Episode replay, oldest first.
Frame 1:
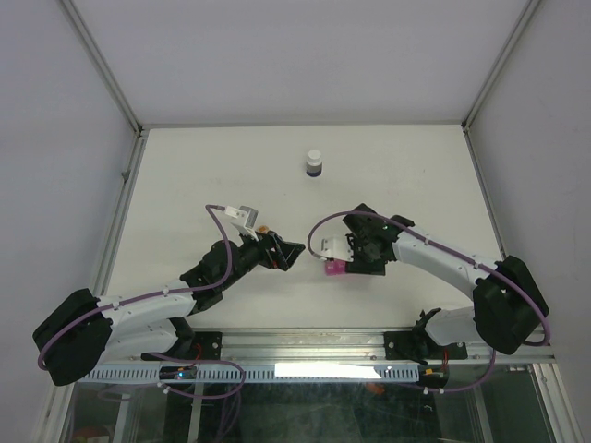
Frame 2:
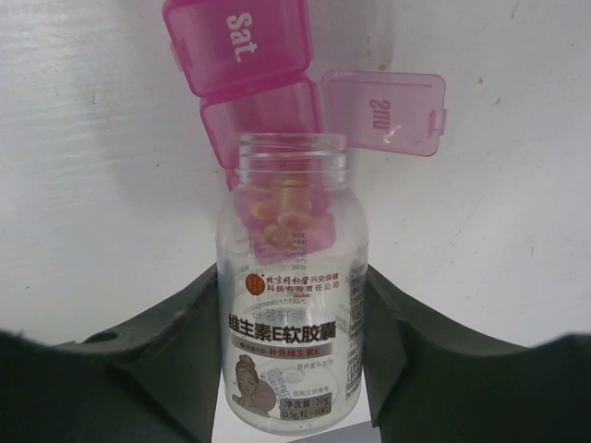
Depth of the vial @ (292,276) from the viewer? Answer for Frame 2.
10.1cm.
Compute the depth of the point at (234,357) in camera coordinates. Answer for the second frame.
11.1cm.
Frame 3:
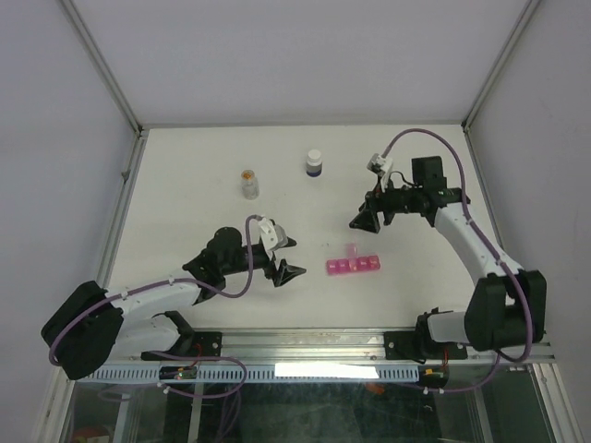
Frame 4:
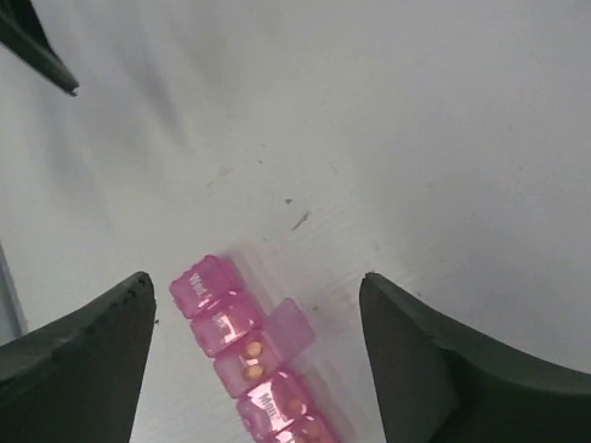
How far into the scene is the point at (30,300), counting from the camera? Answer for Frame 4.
36.1cm.
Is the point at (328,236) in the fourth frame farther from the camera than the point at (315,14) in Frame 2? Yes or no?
Yes.
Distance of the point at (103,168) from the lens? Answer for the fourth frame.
36.3cm.
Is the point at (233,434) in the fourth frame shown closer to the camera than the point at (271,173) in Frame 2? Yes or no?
No.
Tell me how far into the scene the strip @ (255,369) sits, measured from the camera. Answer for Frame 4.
27.9cm.
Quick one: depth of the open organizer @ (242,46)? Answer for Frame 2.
10.2cm.
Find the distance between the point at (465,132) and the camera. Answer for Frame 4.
29.1cm.
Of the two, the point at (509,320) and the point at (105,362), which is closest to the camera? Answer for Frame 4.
The point at (105,362).
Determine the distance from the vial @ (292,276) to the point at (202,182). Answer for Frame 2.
7.7cm.
